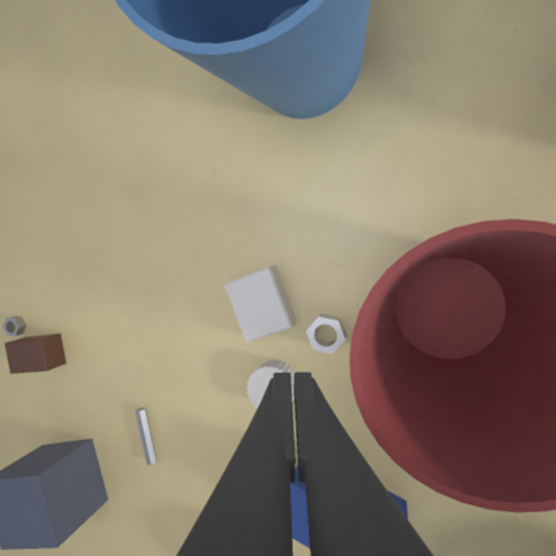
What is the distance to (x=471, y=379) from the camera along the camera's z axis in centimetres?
18.6

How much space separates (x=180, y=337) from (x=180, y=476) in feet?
0.314

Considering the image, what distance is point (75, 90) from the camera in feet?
0.849

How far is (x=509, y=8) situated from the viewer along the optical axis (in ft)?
0.629

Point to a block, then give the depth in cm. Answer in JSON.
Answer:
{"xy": [260, 304], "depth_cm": 22.4}

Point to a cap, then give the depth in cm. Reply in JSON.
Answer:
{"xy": [263, 378], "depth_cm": 23.0}

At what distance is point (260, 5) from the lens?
0.667 ft

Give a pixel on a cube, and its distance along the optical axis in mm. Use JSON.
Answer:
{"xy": [50, 494], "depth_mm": 244}

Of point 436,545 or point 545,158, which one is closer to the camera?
point 545,158

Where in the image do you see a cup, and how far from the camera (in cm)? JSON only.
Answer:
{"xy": [466, 364], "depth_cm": 20.1}

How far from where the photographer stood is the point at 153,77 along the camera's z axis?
0.800 ft

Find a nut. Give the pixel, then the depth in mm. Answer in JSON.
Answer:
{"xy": [321, 344], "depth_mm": 225}

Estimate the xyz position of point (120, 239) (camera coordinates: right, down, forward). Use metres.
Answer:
(-0.103, -0.025, 0.261)

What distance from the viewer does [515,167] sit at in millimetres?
198

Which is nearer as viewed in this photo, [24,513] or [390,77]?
[390,77]

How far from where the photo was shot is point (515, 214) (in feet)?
0.656

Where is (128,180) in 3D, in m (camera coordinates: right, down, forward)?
(-0.096, -0.063, 0.255)

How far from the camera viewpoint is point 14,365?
0.894 ft

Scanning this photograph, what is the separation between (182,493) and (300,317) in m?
0.149

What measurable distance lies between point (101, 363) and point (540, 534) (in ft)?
0.919

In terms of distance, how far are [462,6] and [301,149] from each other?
0.103m

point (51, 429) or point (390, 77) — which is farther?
point (51, 429)
